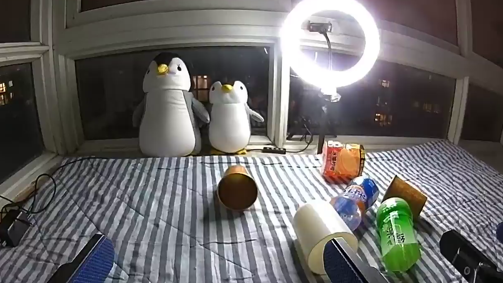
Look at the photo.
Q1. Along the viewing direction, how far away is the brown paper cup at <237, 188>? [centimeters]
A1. 46.8 cm.

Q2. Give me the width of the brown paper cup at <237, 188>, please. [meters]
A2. 0.074 m.

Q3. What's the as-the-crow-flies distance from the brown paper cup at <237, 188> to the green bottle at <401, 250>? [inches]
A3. 11.9 in.

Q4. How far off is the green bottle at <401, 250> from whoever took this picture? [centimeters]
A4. 27.5 cm.

